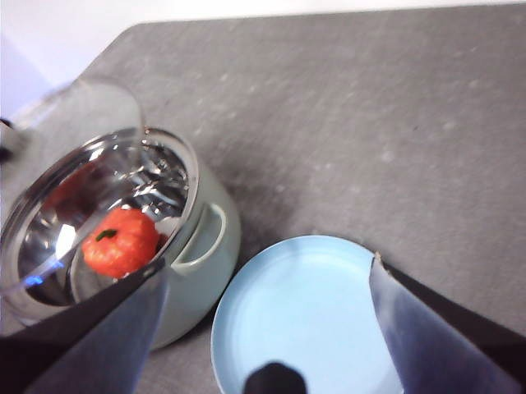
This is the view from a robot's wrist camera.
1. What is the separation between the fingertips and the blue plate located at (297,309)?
11.1 inches.
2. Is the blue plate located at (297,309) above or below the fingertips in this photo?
Below.
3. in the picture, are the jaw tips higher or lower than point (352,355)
Higher.
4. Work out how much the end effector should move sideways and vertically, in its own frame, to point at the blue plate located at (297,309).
Right: 1.2 inches, then down: 7.3 inches.
